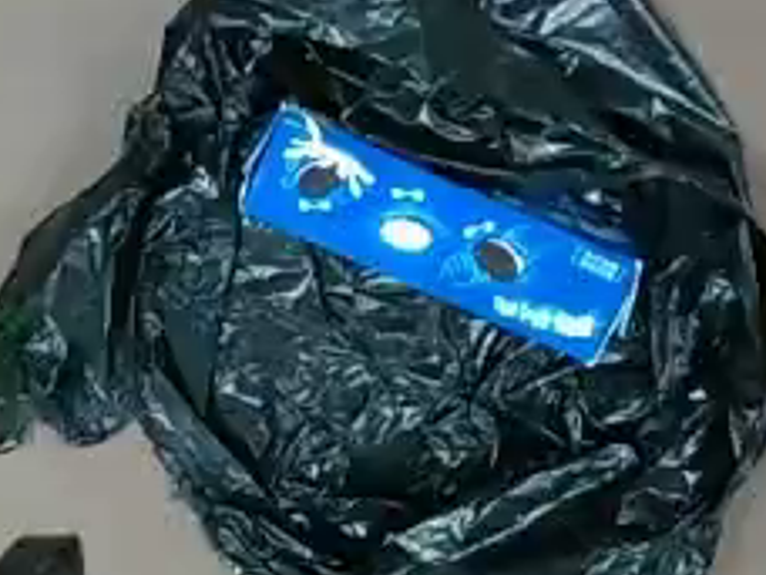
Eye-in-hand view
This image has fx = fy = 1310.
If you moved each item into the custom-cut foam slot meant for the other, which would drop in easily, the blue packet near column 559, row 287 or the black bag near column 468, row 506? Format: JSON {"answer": "the blue packet"}
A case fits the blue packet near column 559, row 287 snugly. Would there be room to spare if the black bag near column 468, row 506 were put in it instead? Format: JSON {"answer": "no"}
